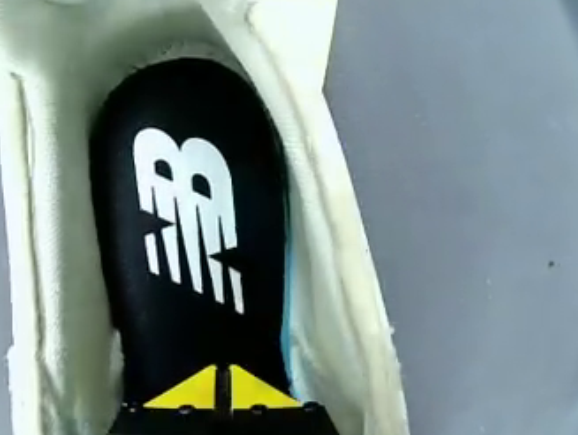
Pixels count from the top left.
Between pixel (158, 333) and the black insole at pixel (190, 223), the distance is four centimetres.
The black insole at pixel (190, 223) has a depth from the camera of eleven centimetres.
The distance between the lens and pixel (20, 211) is six centimetres.
